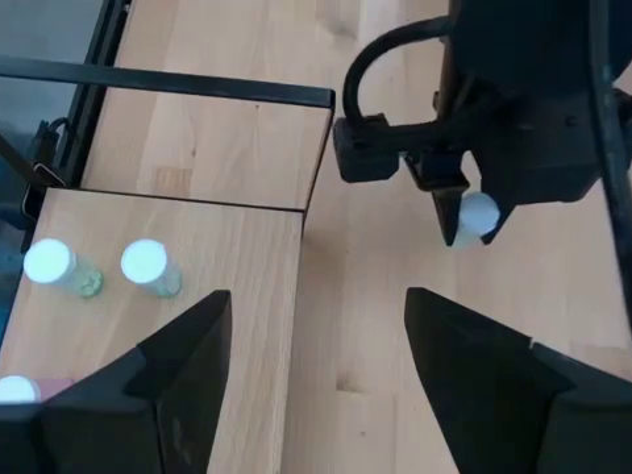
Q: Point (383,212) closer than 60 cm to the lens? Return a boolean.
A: true
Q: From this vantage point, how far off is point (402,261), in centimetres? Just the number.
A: 37.2
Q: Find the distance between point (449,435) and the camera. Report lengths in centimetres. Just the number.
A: 8.7
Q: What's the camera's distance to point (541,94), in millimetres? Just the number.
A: 164
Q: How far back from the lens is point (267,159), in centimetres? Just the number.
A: 38.7
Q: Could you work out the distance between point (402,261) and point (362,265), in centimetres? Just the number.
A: 3.4
